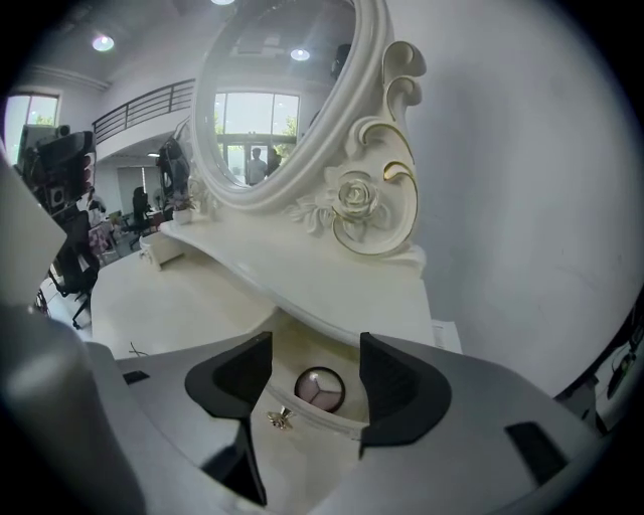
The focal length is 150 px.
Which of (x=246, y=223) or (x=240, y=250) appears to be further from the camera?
(x=246, y=223)

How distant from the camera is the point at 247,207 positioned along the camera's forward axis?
293 mm

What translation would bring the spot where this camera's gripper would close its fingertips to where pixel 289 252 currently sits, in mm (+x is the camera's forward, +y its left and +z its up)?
(151, 49, 60)

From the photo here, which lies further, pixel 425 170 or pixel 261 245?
pixel 261 245

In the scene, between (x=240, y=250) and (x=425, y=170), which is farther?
(x=240, y=250)

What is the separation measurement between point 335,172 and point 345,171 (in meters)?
0.015

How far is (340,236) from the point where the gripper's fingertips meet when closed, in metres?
0.158

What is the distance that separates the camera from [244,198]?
288 millimetres

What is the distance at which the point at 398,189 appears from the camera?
0.584 ft

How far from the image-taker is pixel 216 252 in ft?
0.765

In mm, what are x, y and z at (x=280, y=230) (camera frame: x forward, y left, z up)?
(288, 81, 51)

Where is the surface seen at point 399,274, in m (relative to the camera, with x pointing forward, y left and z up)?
(0.210, -0.115, -0.025)

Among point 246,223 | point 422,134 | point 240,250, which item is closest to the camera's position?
point 422,134

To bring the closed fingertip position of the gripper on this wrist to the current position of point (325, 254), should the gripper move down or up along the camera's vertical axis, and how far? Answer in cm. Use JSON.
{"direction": "up", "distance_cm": 5.6}

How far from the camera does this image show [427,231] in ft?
0.665

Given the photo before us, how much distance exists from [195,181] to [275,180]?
34.8 centimetres

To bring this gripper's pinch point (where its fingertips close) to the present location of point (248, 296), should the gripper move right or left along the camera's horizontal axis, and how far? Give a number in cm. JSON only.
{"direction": "left", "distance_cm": 13.4}

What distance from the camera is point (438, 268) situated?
0.731 feet

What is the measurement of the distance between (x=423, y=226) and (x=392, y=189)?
2.91 inches

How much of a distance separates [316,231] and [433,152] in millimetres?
210

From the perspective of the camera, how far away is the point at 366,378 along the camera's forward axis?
0.074 m

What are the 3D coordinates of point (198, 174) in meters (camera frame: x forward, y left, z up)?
(0.358, 0.376, 0.252)

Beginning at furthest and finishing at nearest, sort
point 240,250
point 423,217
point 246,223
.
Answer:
point 246,223
point 240,250
point 423,217

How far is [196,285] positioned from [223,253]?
0.130 m

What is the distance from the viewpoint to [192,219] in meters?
0.385

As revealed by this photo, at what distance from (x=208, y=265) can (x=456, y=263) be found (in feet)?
1.781

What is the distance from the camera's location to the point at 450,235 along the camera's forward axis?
201 millimetres
